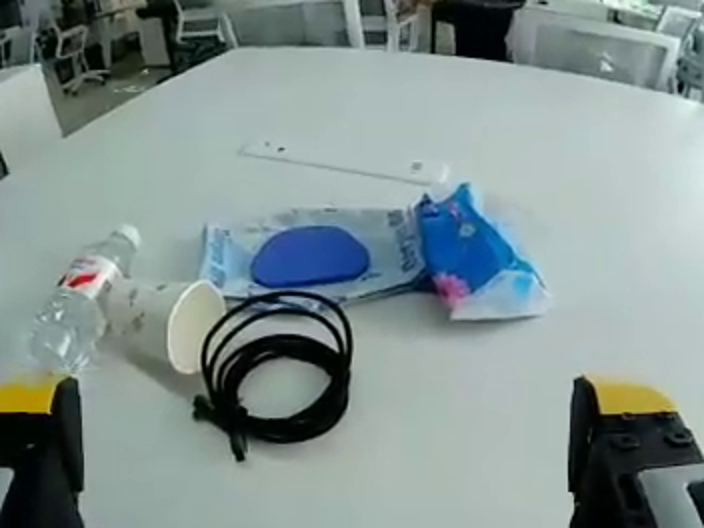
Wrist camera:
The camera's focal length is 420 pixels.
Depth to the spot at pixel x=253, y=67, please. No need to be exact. 39 in.
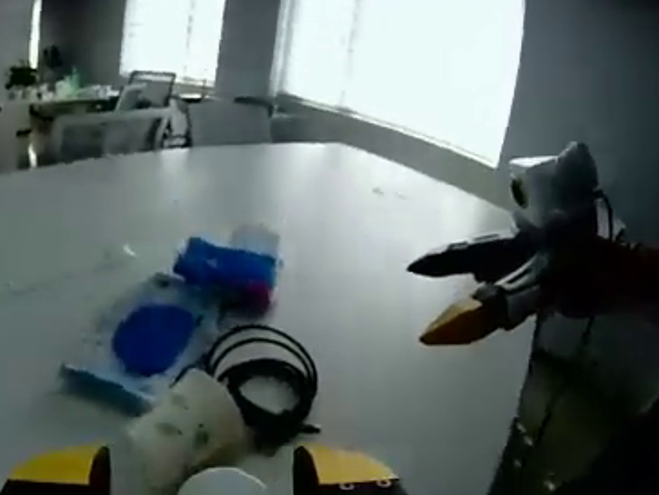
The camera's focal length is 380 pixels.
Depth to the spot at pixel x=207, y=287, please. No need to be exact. 19 in.
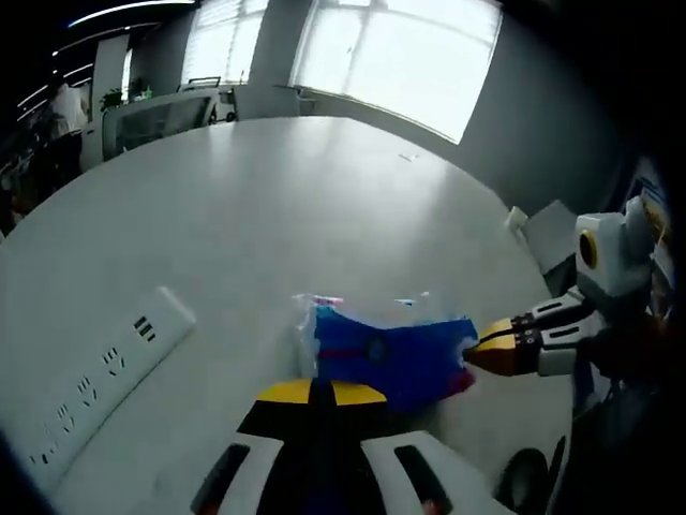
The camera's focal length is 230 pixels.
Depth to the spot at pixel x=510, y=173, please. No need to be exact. 52 in.
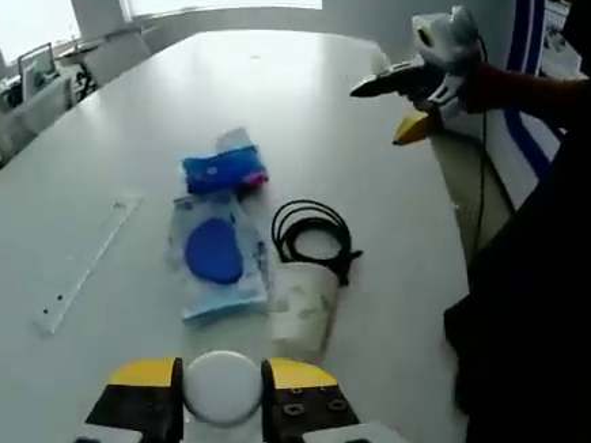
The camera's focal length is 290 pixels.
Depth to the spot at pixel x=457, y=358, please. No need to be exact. 12 in.
